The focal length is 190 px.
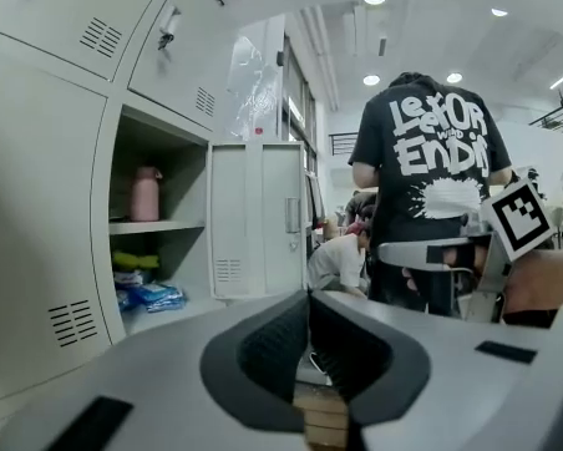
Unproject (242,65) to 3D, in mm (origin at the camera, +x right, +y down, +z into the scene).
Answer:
(-184, -657, 618)

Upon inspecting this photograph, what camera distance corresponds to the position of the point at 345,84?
4.535 m

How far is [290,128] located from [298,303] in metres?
3.774

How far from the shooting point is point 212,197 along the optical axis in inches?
19.40

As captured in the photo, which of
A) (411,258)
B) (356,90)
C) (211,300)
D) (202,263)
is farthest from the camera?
(356,90)

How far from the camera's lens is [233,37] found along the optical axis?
469 mm

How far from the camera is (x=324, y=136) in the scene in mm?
5245

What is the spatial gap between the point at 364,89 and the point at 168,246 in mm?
6492

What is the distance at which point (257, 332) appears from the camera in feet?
0.231

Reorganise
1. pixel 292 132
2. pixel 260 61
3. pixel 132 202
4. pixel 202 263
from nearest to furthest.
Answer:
pixel 132 202 → pixel 202 263 → pixel 260 61 → pixel 292 132

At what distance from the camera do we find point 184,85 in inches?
14.00

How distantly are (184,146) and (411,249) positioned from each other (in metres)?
0.579

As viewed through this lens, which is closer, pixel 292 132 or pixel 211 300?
pixel 211 300

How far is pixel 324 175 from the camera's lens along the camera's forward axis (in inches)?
212.47

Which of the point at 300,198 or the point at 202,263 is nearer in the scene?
the point at 300,198

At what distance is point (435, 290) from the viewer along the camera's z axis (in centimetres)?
19.0

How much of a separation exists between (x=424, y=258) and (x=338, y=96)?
6546 millimetres

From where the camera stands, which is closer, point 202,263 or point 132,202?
point 132,202

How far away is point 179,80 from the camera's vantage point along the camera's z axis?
13.34 inches

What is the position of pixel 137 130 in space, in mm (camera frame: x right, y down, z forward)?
(-329, -199, 340)

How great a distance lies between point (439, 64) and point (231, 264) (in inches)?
249.74

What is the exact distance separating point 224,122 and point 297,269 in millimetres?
476

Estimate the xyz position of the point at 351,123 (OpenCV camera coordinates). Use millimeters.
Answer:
(2222, -3237, 5192)
